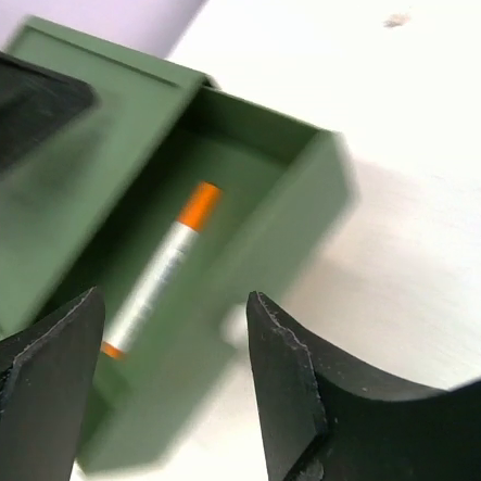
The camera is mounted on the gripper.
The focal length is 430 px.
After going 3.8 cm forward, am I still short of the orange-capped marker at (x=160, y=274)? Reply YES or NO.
YES
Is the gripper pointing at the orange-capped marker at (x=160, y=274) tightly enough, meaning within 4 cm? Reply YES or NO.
NO
